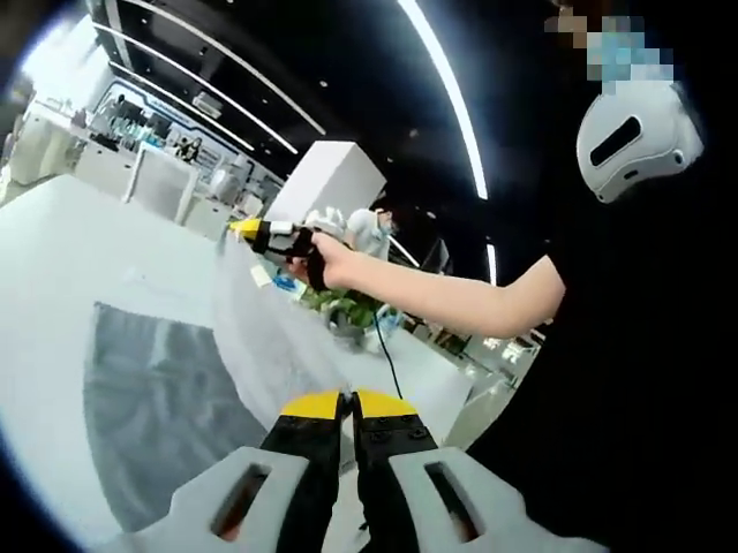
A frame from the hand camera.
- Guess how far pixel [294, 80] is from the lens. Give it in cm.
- 243.9 cm
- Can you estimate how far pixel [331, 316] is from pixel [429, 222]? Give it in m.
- 4.239 m
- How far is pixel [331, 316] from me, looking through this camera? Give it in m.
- 0.894 m
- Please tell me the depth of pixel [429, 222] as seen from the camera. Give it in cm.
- 463.9 cm
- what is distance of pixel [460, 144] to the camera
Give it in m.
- 2.284 m
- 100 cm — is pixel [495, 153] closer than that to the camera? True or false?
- false
